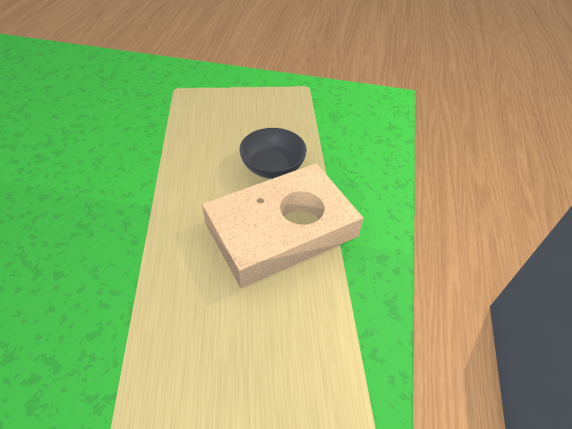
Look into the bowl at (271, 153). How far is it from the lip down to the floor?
About 2.3 cm.

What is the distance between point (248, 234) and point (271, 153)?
About 16.5 cm.

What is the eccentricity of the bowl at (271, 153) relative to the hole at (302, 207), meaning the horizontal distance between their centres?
About 10.9 cm.

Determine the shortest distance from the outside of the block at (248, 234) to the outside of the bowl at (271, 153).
About 0.8 cm.

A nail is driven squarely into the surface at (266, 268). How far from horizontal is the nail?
About 0°.

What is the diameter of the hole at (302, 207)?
About 5.0 cm.

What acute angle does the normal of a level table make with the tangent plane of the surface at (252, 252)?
About 90°.

